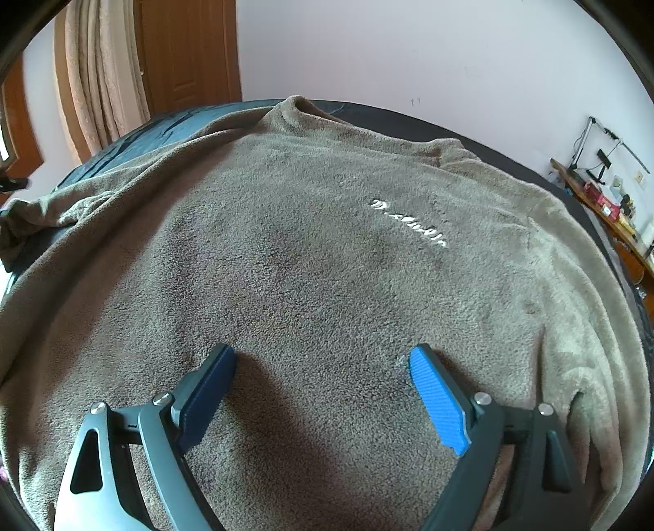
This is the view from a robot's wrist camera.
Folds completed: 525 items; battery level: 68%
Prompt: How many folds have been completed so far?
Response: 525 items

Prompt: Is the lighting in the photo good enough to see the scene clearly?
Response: Yes, the scene is brightly and evenly lit enough to see clearly.

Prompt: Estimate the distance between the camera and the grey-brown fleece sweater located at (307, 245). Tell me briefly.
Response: Close to 15.3 centimeters.

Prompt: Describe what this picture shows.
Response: A grey-brown fuzzy cloth with a small white script on it lies spread over a dark blue surface in a room, with two gripper jaws in front, a wooden door and curtain behind, and a cluttered desk to the right.

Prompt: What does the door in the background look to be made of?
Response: It looks to be made of brown wood.

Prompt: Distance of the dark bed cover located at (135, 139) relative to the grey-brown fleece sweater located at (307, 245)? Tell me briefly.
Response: That's roughly 54.9 centimeters.

